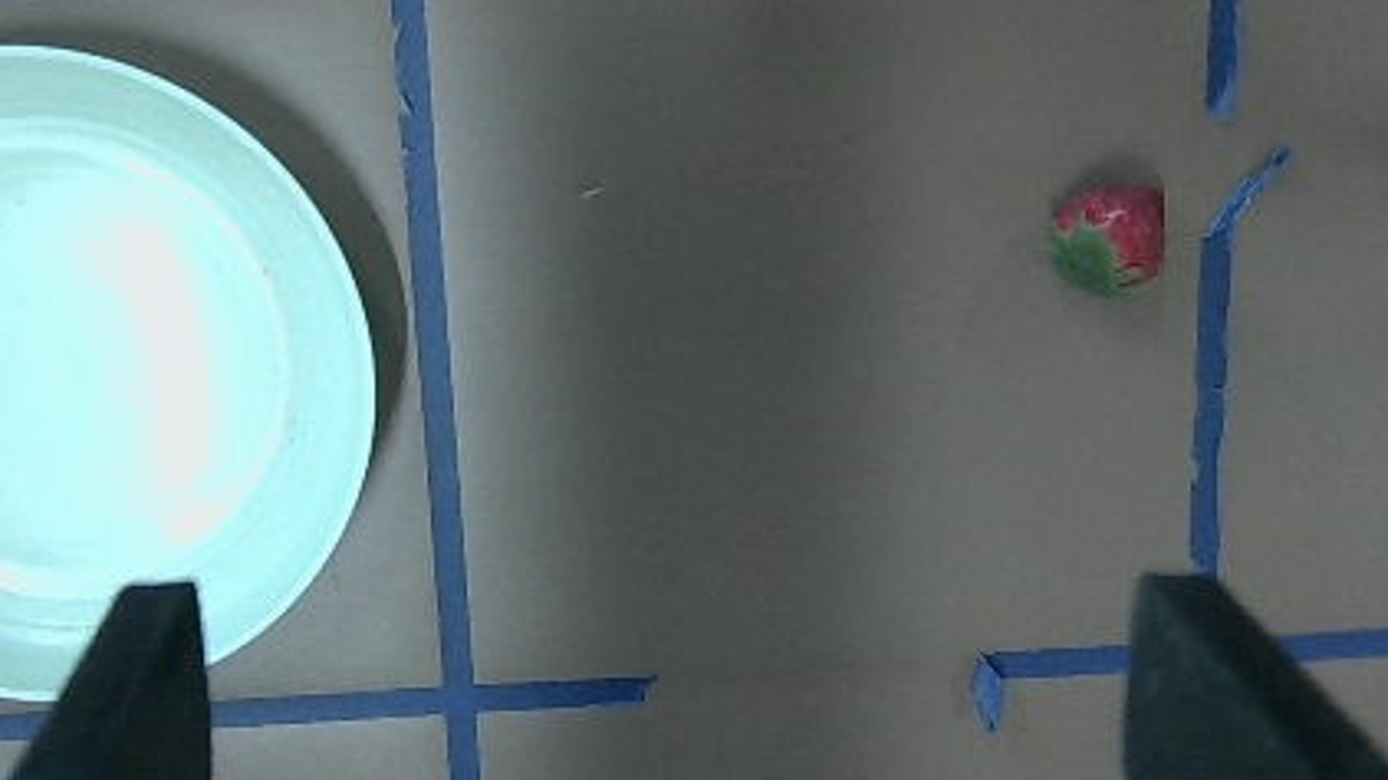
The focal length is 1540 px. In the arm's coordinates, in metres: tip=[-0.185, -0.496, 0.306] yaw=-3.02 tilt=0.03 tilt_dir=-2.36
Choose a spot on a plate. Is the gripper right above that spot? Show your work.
Plate: pixel (34, 343)
Spot straight below the gripper: (591, 183)
Offset right in the picture ≈ -0.170 m
Offset up in the picture ≈ -0.047 m
Picture right, in the arm's axes = (cos(yaw), sin(yaw)) = (cos(-3.02), sin(-3.02)) = (-0.993, -0.121)
Picture up, in the arm's axes = (-sin(yaw), cos(yaw)) = (0.121, -0.993)
Move = offset right × picture right + offset up × picture up = -0.170 × (-0.993, -0.121) + (-0.047) × (0.121, -0.993) = (0.163, 0.067) m
Goal = tip + move = (-0.185, -0.496) + (0.163, 0.067) = (-0.022, -0.429) m
Distance to move = √(0.163² + 0.067²) = 0.176 m
Lined up (within 0.02 m)? 0.176 ≥ 0.02, so no
